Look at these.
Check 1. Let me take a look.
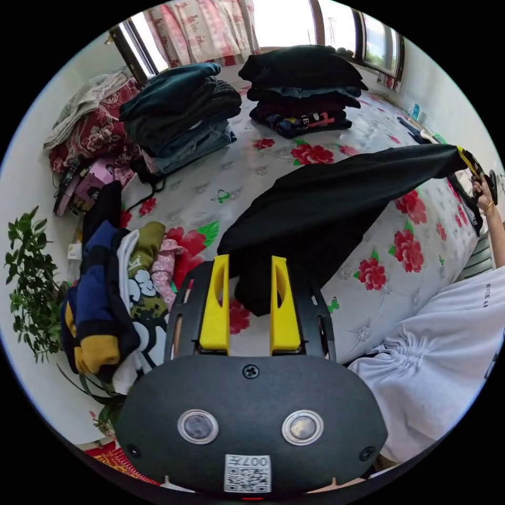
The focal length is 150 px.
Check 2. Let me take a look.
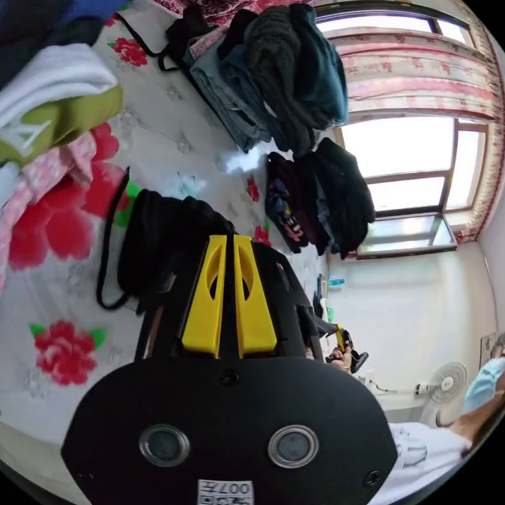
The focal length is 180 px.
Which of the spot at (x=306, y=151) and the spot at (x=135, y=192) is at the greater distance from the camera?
The spot at (x=306, y=151).

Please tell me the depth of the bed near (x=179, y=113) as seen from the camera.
About 28.8 centimetres.

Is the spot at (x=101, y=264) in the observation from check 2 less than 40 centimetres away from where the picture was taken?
Yes.

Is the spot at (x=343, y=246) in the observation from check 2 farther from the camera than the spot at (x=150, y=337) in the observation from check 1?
Yes.

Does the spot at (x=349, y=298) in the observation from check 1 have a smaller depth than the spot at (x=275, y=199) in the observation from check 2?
Yes.

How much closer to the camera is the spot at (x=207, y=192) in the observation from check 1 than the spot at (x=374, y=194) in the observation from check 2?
160.5 centimetres.

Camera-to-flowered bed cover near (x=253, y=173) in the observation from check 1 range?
About 42.7 centimetres.

